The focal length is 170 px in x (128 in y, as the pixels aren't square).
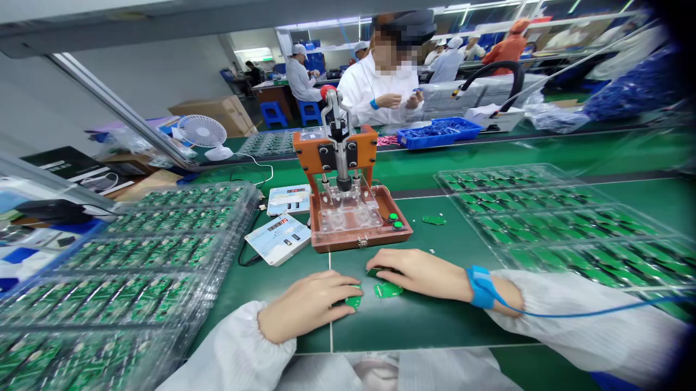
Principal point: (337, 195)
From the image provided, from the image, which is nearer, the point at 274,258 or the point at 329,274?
the point at 329,274

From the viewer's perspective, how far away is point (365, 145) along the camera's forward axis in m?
0.255

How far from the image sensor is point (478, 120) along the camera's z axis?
28.98 inches

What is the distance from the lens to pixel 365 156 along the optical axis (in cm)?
27.2

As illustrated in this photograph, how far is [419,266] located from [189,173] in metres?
1.001

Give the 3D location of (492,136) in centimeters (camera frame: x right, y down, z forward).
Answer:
(71.1, -36.2, 78.3)

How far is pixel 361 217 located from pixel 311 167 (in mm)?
165

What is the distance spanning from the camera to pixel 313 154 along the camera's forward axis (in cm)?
25.5

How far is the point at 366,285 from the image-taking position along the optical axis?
311 millimetres

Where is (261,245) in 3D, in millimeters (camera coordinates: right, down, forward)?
(-165, 144, 369)

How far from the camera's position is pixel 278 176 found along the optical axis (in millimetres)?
638

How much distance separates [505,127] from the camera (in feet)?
2.456

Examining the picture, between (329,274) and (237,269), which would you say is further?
(237,269)

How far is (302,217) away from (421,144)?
59.2 centimetres

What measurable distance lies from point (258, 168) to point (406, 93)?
87.2 centimetres

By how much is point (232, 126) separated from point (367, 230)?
2146 mm

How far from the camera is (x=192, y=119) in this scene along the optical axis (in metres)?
0.635

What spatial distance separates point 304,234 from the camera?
0.379 metres

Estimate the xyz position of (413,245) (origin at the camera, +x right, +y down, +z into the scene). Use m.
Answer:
(0.162, 0.145, 0.366)

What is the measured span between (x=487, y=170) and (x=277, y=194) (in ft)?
2.104
